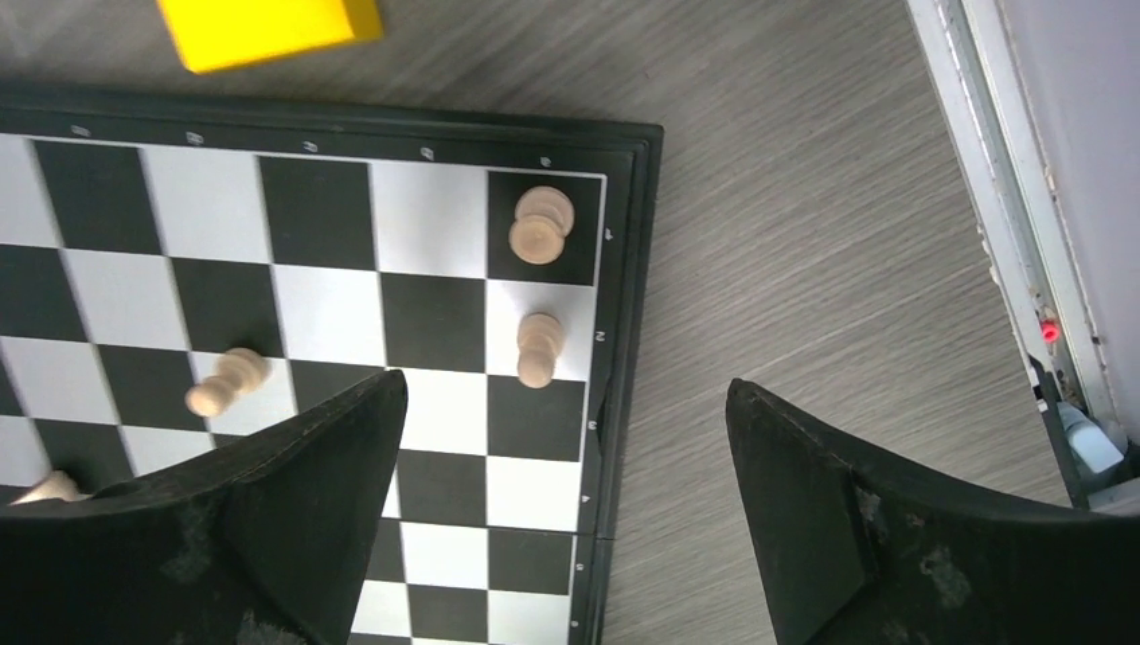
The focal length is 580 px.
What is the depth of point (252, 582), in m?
0.081
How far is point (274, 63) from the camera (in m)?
0.183
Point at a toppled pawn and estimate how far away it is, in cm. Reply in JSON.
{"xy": [543, 208], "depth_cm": 16.5}
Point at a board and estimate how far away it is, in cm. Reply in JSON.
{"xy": [282, 229], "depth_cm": 18.5}
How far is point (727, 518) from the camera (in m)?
0.254
